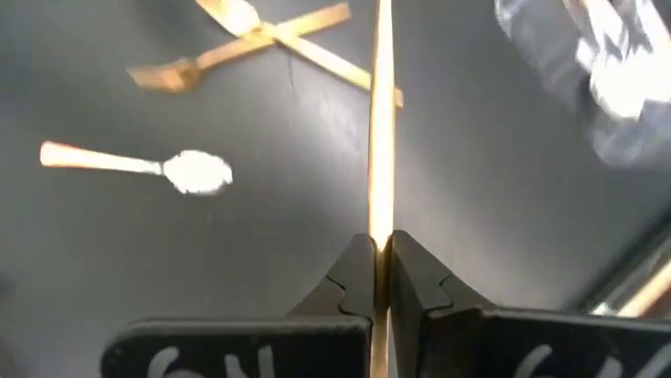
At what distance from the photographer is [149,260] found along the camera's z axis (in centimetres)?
31.3

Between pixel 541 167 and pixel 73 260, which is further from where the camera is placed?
pixel 541 167

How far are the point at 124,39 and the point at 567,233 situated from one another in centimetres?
48.5

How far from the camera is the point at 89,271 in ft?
1.008

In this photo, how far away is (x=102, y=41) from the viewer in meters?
0.315

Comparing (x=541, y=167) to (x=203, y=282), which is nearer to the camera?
(x=203, y=282)

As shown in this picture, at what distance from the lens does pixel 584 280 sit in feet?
1.178

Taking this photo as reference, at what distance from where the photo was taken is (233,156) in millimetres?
325

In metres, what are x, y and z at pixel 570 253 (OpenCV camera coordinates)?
(0.244, 0.067, 0.360)

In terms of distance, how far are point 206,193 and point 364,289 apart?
0.934 ft

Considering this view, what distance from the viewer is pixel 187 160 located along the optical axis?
32.0 cm

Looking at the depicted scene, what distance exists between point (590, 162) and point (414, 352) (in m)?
0.398

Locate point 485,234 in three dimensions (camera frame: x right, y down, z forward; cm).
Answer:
(14.9, 4.5, 35.0)

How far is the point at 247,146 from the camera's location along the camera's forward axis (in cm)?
32.7

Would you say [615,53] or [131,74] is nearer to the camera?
[131,74]

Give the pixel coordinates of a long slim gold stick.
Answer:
(382, 116)

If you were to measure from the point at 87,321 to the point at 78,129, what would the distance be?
0.175 meters

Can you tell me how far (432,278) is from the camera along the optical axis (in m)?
0.074
